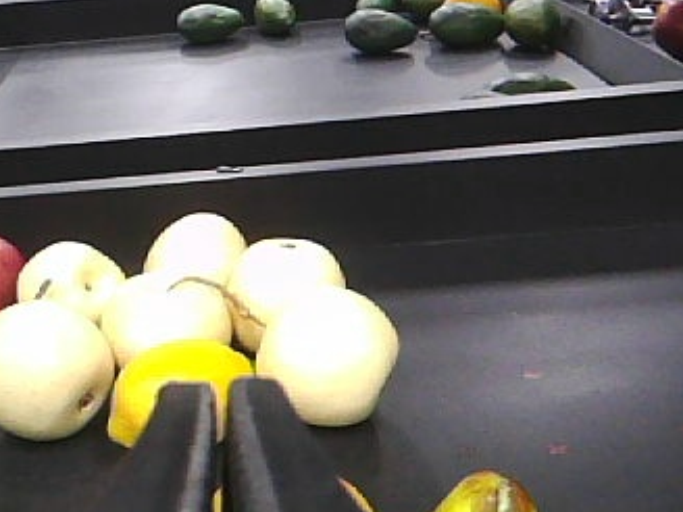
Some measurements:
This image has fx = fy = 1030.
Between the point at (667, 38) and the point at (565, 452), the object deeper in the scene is the point at (667, 38).
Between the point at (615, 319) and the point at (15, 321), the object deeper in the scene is the point at (615, 319).
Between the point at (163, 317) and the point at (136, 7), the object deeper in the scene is the point at (136, 7).
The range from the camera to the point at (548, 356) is 68.6 centimetres.
